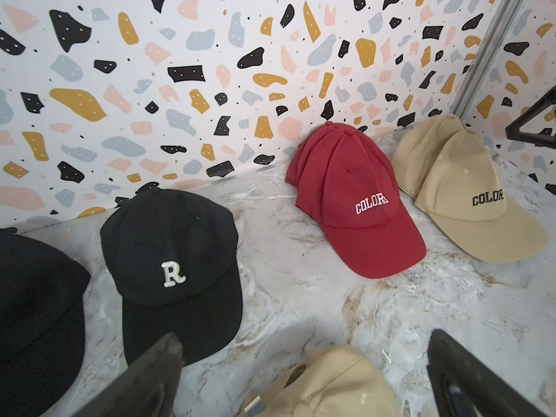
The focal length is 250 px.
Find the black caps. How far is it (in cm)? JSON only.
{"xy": [172, 256], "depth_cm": 33.1}
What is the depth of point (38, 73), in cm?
32.6
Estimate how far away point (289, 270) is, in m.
0.402
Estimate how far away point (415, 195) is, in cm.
48.7
